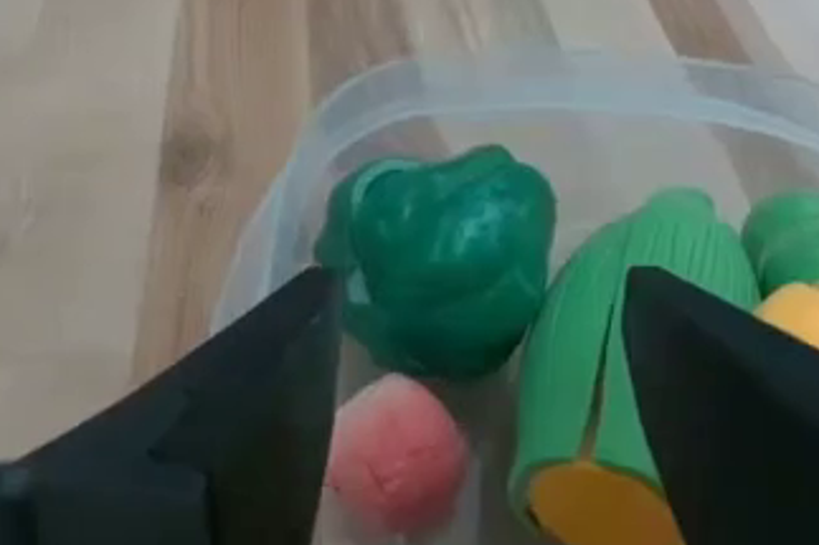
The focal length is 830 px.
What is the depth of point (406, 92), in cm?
19.5
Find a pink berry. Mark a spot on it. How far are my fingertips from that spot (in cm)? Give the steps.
Where the fingertips would meet: at (487, 298), depth ≈ 10.9 cm
Pink berry: at (399, 452), depth ≈ 15.2 cm
Ahead = object depth - fingertip depth = 15.2 - 10.9 = 4.3 cm
Right of the fingertips ≈ -1.2 cm
Down from the fingertips ≈ 3.6 cm
Distance = √(ahead² + right² + down²) = √(4.3² + (-1.2)² + 3.6²) = 5.7 cm
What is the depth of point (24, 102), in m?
0.240
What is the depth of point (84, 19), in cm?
26.9
